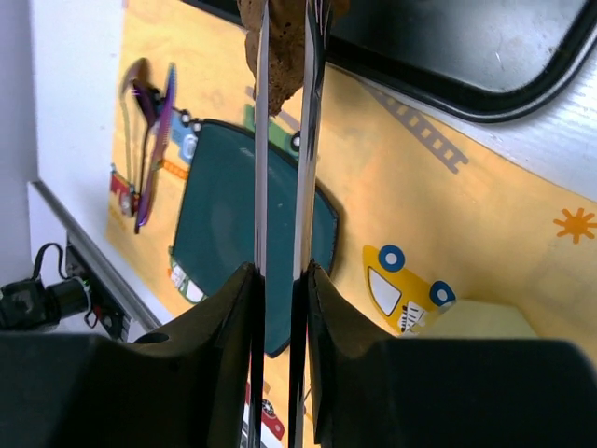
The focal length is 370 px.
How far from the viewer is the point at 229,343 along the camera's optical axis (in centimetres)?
8.7

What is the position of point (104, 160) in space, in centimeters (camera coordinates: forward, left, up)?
(52.7, 28.2, 10.1)

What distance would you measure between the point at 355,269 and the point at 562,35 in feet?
0.61

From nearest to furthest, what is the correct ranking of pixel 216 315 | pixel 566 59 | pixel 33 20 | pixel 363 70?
pixel 216 315 → pixel 566 59 → pixel 363 70 → pixel 33 20

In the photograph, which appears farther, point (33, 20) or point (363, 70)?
point (33, 20)

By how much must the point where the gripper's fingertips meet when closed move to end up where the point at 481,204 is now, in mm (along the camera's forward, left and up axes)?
(71, -117, 32)

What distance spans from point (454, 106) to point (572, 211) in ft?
0.28

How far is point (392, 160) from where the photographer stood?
25.1 cm

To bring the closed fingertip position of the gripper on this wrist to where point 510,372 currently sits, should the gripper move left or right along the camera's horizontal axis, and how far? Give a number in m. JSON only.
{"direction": "right", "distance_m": 0.025}

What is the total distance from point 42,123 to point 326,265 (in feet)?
2.13

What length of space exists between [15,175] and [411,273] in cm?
82.0

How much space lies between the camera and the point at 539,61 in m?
0.19

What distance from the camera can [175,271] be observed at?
0.47 meters

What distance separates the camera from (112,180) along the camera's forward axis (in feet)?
1.71

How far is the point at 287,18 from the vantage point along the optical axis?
16.3 cm

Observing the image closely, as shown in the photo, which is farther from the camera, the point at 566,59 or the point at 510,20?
the point at 510,20

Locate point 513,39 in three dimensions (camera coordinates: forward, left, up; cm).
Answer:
(19.3, -11.5, 10.2)

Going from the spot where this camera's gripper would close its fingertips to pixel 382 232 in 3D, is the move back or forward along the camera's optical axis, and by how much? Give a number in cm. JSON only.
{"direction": "forward", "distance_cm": 11.5}

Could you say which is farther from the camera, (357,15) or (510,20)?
(357,15)

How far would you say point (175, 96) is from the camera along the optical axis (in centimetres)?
38.8

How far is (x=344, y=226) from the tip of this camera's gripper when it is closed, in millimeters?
139

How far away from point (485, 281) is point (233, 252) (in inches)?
8.83

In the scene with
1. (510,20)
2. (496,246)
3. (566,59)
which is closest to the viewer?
(566,59)

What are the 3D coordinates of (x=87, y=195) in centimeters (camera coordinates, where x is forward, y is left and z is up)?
(59.3, 34.6, 5.6)

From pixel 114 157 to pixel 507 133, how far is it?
1.585 ft

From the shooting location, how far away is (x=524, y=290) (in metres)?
0.22

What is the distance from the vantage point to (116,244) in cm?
56.1
